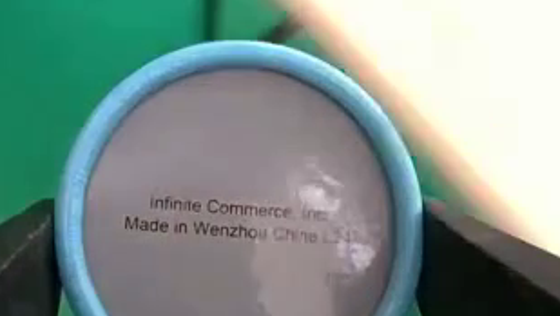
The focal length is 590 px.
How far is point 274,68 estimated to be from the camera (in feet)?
0.347

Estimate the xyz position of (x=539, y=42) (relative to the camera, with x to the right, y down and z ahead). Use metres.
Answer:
(0.098, -0.044, 0.240)

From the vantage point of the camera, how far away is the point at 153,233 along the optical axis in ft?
0.319

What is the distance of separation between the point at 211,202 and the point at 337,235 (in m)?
0.022

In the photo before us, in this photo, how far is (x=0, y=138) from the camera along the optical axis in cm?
33.6

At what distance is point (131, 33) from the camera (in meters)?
0.376

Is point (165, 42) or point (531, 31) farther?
point (165, 42)

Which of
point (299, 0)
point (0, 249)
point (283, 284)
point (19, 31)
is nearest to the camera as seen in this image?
point (0, 249)

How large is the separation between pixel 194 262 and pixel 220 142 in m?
0.021

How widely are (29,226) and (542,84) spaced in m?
0.202

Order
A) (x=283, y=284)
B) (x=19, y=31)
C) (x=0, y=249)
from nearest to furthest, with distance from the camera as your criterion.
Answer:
(x=0, y=249) → (x=283, y=284) → (x=19, y=31)

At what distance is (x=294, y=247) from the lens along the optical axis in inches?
3.98

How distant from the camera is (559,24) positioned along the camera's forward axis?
24.5 centimetres

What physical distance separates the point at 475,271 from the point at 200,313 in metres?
0.042

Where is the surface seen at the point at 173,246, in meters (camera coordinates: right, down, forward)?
(-0.018, 0.015, 0.098)

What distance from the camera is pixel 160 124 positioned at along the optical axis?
102 mm

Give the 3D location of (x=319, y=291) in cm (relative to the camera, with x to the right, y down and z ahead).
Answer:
(0.6, 2.2, 10.0)

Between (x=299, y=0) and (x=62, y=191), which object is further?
(x=299, y=0)

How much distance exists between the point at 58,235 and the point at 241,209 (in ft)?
0.100

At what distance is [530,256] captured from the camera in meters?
0.086

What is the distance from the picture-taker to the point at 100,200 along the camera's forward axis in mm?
97

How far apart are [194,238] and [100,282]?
0.67 inches

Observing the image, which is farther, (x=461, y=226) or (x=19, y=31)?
(x=19, y=31)
